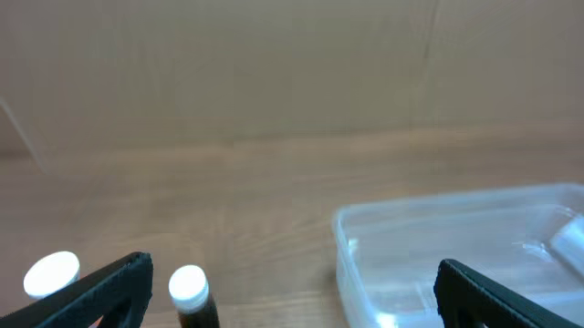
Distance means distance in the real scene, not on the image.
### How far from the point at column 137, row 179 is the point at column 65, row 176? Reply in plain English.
Best guess: 14.5 centimetres.

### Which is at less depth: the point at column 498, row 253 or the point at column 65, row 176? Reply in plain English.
It looks like the point at column 498, row 253 is nearer.

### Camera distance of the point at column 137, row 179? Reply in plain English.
Its depth is about 54.1 centimetres.

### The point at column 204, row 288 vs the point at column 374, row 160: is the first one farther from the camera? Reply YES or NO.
NO

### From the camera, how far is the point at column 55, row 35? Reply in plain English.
About 49.0 centimetres.

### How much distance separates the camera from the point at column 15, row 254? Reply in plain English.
Depth: 40.4 centimetres.

